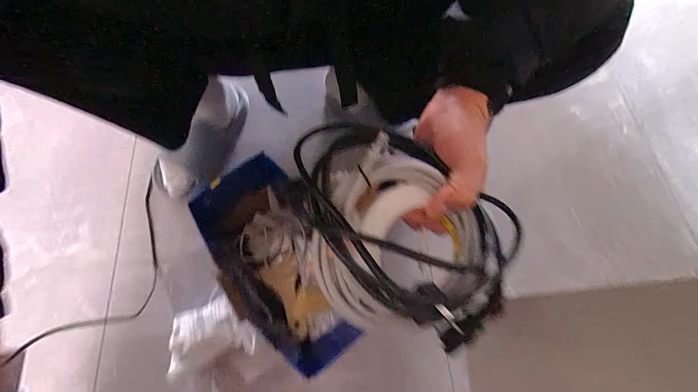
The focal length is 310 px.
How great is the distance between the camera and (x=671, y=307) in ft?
0.827

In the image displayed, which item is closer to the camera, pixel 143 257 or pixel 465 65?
pixel 465 65

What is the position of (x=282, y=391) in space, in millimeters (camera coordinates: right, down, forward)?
(-116, 341, 545)

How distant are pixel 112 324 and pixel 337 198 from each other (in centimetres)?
54.2

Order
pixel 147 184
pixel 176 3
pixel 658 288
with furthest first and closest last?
pixel 147 184 > pixel 176 3 > pixel 658 288

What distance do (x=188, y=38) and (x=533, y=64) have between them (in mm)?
482

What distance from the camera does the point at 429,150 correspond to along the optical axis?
0.975ft

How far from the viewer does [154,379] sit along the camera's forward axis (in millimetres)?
549

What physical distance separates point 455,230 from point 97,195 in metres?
0.699

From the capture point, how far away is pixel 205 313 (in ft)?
1.658

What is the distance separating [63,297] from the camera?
55.1cm

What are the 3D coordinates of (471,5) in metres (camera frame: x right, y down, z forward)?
(0.135, -0.209, 0.344)

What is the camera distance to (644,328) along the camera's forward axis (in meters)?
0.278

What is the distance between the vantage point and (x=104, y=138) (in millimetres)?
663

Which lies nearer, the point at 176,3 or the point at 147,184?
the point at 176,3

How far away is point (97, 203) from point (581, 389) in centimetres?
83.2

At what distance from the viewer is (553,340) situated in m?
0.370

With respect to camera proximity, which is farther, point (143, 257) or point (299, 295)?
point (143, 257)

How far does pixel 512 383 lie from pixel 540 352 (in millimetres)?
63

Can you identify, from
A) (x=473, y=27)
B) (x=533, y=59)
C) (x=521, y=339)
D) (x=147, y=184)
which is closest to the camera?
(x=533, y=59)

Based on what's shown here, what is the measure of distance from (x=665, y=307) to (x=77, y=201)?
34.80 inches

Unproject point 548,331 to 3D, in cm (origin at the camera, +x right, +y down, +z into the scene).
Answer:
(23.9, 16.3, 37.6)

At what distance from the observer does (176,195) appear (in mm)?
610
